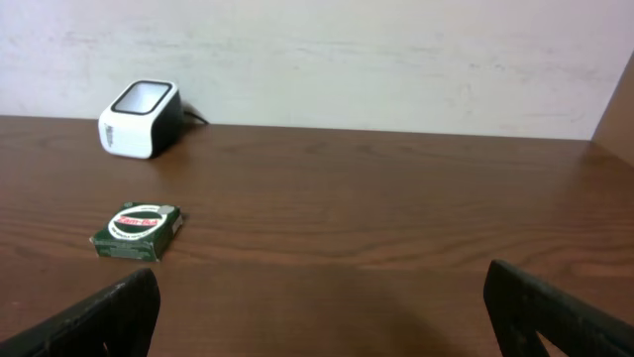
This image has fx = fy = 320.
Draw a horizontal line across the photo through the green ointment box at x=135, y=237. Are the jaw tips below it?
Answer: yes
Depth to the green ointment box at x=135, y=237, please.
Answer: 31.2 centimeters
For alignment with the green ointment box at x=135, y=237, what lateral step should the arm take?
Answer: 17.6 centimeters to the left
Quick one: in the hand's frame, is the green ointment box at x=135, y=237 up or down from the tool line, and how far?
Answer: 11.2 centimeters down
